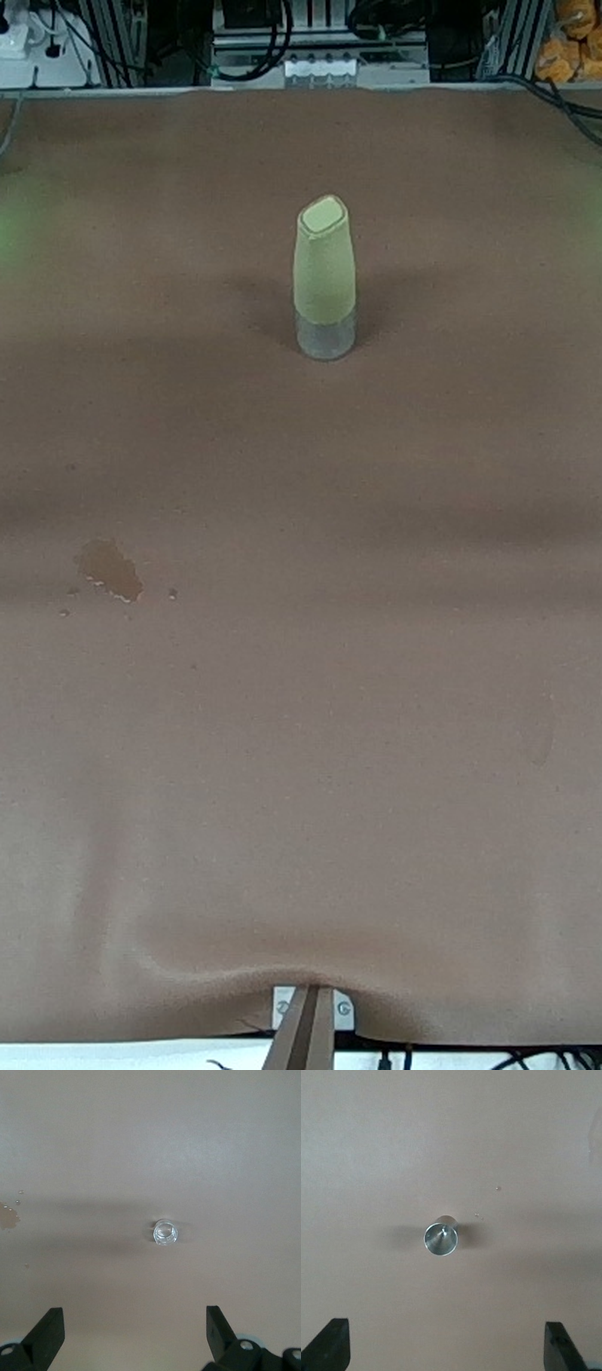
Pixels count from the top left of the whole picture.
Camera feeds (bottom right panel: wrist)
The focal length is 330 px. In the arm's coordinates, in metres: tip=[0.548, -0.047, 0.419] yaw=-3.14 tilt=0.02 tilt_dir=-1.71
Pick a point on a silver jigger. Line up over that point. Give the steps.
Silver jigger: pixel (440, 1238)
Spot straight below the gripper: (461, 1231)
Offset right in the image ≈ -0.031 m
Offset up in the image ≈ -0.002 m
Image right, in the arm's axes = (cos(yaw), sin(yaw)) = (cos(-3.14), sin(-3.14)) = (-1.000, -0.002)
Image up, in the arm's axes = (-sin(yaw), cos(yaw)) = (0.002, -1.000)
Move = offset right × image right + offset up × image up = -0.031 × (-1.000, -0.002) + (-0.002) × (0.002, -1.000) = (0.031, 0.002) m
New position = tip + move = (0.548, -0.047) + (0.031, 0.002) = (0.579, -0.045) m
Distance to move = √(0.031² + 0.002²) = 0.031 m
Lined up before moving (within 0.02 m)? 0.031 ≥ 0.02, so no
